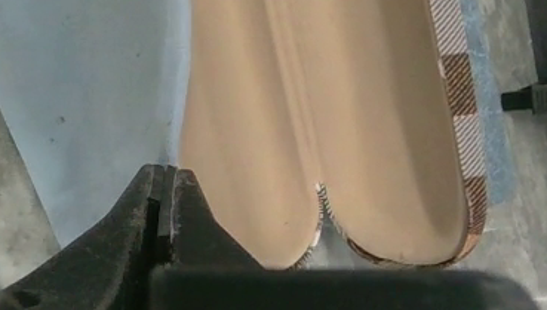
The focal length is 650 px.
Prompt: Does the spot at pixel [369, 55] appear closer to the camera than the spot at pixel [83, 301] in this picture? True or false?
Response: False

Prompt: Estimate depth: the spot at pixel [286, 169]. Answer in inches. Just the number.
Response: 8.8

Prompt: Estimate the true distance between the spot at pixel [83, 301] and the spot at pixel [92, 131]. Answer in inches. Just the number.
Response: 4.1

